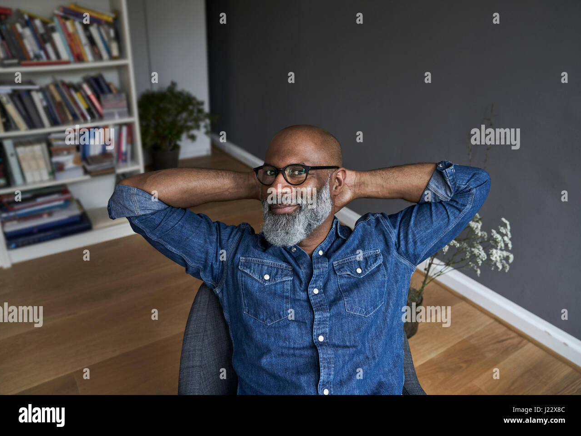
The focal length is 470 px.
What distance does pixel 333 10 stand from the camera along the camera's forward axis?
302cm

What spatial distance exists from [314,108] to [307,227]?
2.24 metres

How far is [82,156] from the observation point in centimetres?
319

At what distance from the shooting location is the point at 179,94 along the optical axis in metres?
4.10

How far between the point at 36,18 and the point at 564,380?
3.42 m

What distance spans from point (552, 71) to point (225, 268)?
1609mm

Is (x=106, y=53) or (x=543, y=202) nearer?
(x=543, y=202)

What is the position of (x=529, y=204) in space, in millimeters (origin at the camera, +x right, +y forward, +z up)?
(1121, 2204, 62)

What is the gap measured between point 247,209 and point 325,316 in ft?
7.98

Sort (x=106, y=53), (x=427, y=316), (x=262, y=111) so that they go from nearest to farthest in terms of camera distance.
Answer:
(x=427, y=316), (x=106, y=53), (x=262, y=111)

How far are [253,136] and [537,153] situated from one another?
105 inches

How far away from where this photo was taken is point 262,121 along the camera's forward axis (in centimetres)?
410

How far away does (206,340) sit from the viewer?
133 centimetres

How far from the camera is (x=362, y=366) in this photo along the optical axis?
1.28 metres

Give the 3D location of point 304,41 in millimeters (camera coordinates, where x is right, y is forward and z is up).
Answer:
(103, 3365, 1264)

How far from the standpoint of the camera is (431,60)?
2.46 metres

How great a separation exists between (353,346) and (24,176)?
8.33 ft

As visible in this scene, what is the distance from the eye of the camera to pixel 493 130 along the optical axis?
2.25m

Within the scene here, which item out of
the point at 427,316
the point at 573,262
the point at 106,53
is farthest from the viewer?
the point at 106,53

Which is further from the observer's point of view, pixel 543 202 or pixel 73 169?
pixel 73 169

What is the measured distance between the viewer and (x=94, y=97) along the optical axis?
10.1 feet

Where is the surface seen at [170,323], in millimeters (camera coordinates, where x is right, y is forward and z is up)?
(-628, 2455, -551)

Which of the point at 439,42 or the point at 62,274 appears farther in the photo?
the point at 62,274
